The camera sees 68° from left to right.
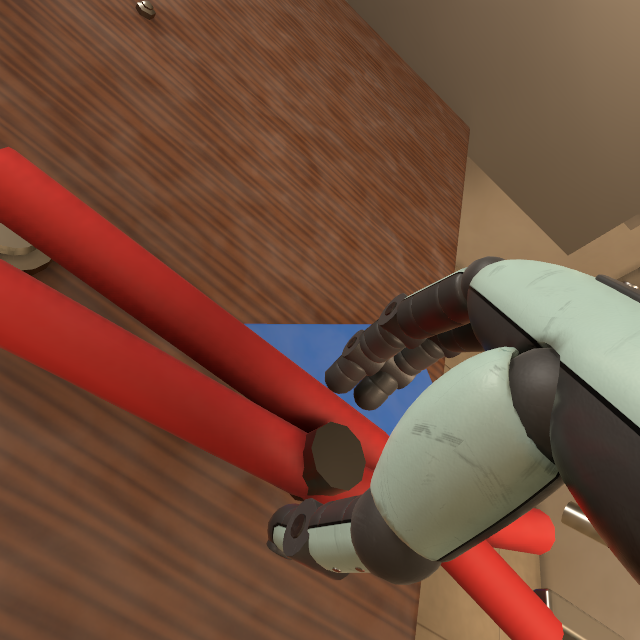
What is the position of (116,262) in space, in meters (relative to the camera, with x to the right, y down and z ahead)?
(-0.055, -0.016, 0.129)

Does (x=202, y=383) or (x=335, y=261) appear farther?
(x=335, y=261)

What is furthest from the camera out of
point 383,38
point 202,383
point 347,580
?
point 383,38

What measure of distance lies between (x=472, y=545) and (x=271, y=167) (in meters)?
0.488

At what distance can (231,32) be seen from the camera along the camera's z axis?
1.988 ft

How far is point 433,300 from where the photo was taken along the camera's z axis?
0.429 feet

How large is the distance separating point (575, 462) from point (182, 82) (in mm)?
537

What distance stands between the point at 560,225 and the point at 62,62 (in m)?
1.157

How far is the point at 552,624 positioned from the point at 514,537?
0.029 meters

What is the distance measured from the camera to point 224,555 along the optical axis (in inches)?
11.51

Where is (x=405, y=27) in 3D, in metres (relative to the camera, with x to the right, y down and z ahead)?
(0.182, -0.622, 1.012)

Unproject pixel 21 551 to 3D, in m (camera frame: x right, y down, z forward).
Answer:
(-0.147, 0.114, 0.235)

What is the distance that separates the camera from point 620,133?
1.037 meters

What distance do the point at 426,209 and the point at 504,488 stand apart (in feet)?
2.201

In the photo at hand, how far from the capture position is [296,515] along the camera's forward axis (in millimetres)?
118

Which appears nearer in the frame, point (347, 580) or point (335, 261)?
point (347, 580)

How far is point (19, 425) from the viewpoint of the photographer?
26.0cm

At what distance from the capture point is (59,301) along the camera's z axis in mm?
114

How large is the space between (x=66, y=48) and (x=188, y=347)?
0.415 m

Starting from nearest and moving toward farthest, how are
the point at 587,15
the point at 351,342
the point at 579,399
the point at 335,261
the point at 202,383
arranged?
1. the point at 579,399
2. the point at 202,383
3. the point at 351,342
4. the point at 335,261
5. the point at 587,15

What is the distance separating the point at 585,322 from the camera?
0.237ft

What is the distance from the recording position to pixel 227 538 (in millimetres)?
299

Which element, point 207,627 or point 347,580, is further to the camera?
point 347,580
